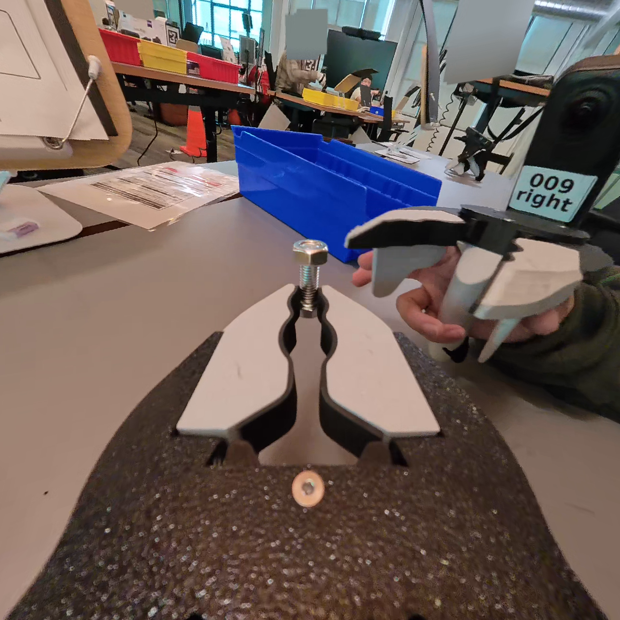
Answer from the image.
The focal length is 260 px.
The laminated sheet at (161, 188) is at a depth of 432 mm.
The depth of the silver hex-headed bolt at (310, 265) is 123 mm.
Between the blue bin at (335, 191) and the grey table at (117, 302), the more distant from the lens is the blue bin.
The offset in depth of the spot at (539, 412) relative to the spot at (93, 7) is -4042 mm.
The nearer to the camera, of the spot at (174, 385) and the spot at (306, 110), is the spot at (174, 385).
